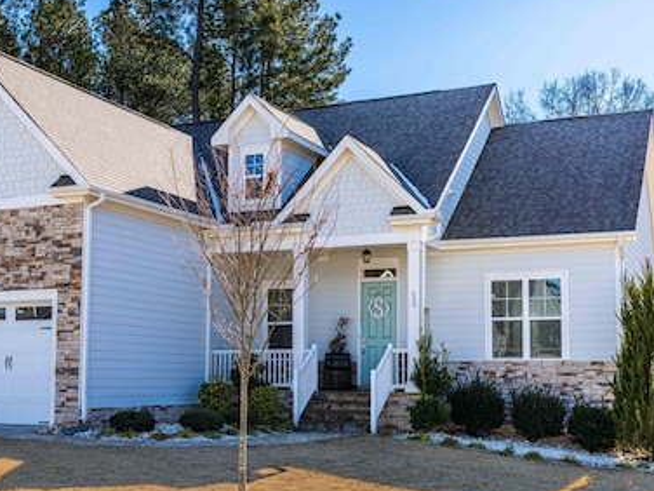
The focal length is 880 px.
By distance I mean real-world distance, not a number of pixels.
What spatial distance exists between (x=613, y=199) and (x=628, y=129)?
335 centimetres

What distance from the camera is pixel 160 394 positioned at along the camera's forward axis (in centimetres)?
1665

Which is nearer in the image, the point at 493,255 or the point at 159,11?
the point at 493,255

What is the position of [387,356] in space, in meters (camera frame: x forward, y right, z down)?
(16.38, 1.10, 2.05)

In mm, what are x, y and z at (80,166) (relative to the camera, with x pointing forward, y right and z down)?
(15449, -4376, -1412)

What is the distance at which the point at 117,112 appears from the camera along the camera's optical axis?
19.7m

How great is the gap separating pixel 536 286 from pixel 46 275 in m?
9.16

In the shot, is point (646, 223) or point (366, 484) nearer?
point (366, 484)

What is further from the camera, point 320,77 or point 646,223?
point 320,77

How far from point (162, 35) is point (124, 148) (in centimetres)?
1670

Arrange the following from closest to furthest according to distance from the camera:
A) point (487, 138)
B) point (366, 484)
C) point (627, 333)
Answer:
point (366, 484)
point (627, 333)
point (487, 138)

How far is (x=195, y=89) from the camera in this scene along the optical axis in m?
32.1

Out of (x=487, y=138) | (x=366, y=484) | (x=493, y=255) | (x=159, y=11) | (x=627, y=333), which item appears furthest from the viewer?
(x=159, y=11)

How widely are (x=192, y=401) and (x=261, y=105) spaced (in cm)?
649

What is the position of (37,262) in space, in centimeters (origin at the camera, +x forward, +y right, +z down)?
(1544, -519, 29)

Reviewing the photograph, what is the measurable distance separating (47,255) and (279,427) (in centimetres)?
526

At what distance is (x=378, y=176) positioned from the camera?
56.1 feet

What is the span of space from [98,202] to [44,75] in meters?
4.69

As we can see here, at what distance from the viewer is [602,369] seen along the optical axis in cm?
1639

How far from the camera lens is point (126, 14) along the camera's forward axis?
111 ft

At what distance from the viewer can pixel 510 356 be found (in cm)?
1719

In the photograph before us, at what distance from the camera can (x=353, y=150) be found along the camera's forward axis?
56.6ft

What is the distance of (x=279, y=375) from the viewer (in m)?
17.5
